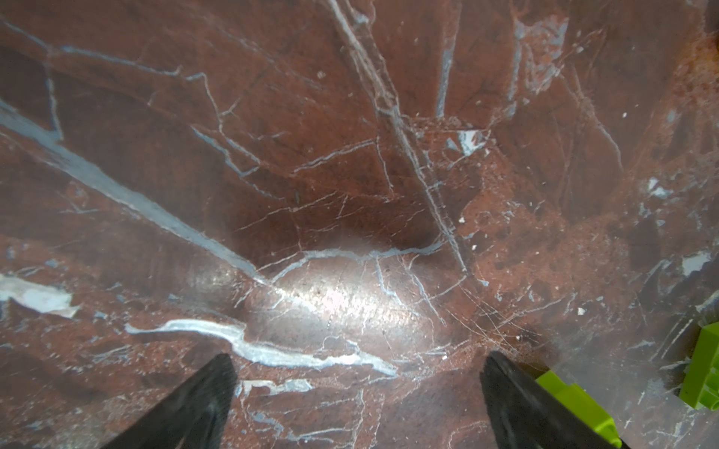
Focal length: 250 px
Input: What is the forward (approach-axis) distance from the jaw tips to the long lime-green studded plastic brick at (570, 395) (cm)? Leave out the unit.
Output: 1.9
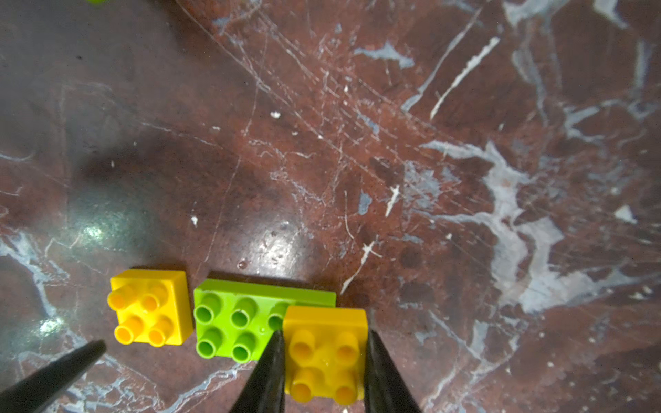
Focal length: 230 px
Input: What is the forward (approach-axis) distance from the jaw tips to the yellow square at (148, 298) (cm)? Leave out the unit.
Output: 1.3
